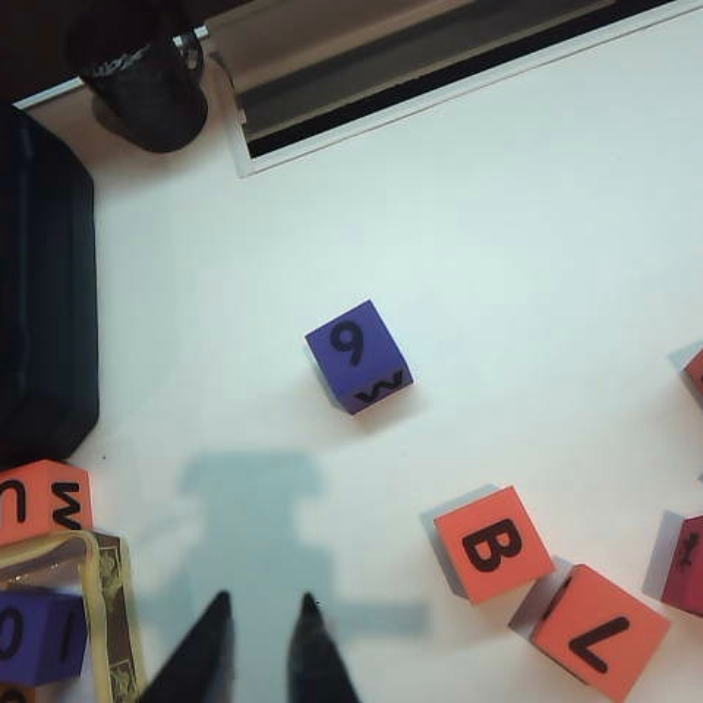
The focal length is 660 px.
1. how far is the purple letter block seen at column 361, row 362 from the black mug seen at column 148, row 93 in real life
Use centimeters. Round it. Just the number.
28
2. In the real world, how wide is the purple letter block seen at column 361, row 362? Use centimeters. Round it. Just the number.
5
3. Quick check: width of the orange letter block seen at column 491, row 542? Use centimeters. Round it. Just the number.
5
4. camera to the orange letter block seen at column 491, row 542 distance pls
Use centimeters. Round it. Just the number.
37
